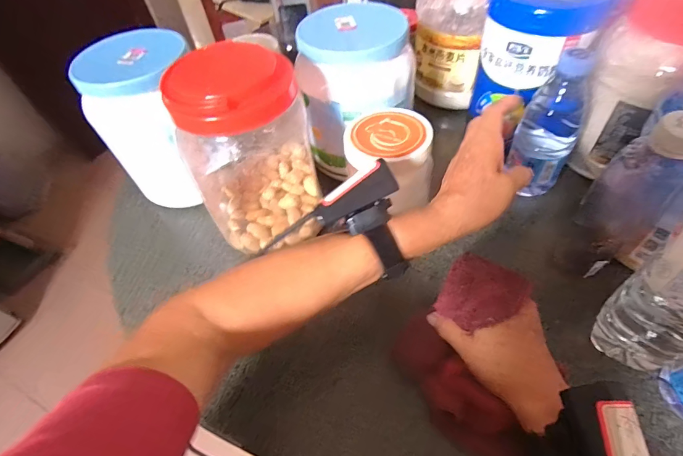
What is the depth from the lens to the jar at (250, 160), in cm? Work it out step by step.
Edge pixels: (211, 43), (275, 237)
True size across the line of sight ~ 21.6 cm
Apparent size = sqrt((275 - 211)**2 + (237 - 43)**2) = 204 px
Focal length ~ 370 px
Distance = focal length * true size / apparent size = 370 * 21.6 / 204 = 39.2 cm
